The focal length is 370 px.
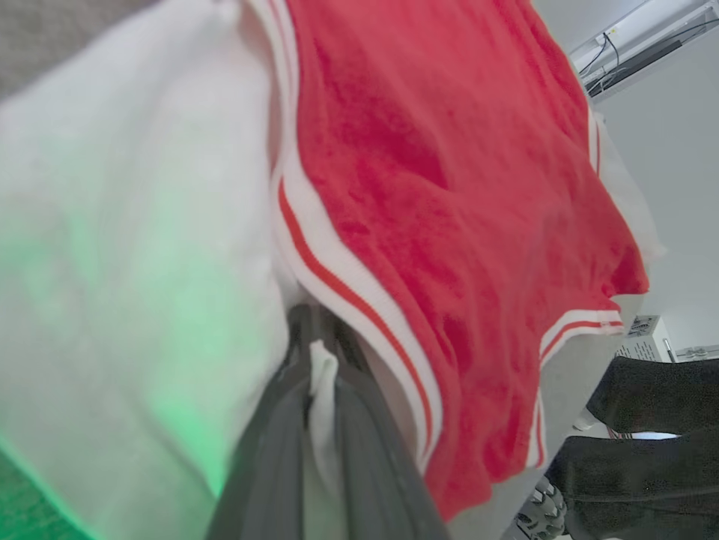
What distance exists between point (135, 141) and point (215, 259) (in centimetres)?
2.7

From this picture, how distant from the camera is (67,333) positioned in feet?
0.187

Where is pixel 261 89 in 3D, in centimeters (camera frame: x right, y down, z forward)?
(-2.4, -4.4, 8.6)

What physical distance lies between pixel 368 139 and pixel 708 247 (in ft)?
5.046

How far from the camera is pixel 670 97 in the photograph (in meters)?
1.179

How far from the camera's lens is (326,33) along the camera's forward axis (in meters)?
0.099

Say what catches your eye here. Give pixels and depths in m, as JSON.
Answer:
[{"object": "white sleeve", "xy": [87, 262], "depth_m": 0.059}]

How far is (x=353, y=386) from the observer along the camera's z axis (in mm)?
71

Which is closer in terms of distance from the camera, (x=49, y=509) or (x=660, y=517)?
(x=49, y=509)

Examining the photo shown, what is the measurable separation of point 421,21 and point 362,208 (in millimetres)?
97

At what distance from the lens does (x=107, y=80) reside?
0.062 m

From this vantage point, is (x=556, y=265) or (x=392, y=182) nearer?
(x=392, y=182)

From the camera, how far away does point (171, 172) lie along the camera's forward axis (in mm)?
70

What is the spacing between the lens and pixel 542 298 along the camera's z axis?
0.584 ft

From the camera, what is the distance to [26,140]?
0.053 m

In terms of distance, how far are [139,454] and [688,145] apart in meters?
1.571

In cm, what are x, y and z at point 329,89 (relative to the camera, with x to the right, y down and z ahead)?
(-0.8, -5.0, 9.9)

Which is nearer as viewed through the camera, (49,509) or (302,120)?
(49,509)
